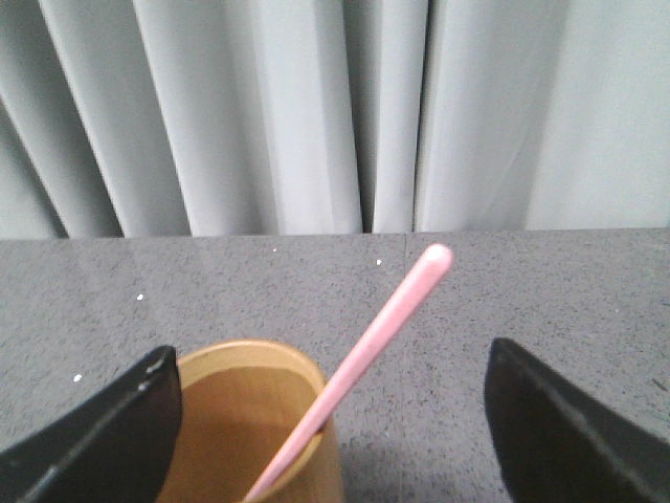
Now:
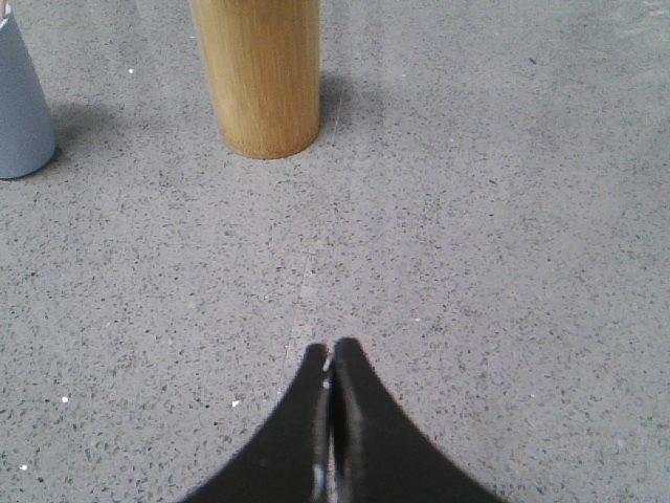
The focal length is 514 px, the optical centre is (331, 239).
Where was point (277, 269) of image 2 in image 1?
out of view
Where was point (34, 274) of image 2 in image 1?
out of view
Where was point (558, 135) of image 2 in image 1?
out of view
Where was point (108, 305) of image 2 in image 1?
out of view
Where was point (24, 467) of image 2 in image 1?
out of view
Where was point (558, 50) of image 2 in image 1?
out of view
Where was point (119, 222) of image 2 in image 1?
out of view
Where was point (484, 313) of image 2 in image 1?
out of view
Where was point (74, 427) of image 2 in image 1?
out of view
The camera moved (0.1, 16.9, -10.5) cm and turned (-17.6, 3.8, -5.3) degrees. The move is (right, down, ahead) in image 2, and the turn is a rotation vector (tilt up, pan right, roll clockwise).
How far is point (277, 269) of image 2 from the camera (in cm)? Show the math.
Match in image 1: out of view, so can't triangulate
Depth by eye: about 32.4 cm
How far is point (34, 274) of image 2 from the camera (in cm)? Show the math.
Match in image 1: out of view, so can't triangulate
Depth by eye: about 31.9 cm
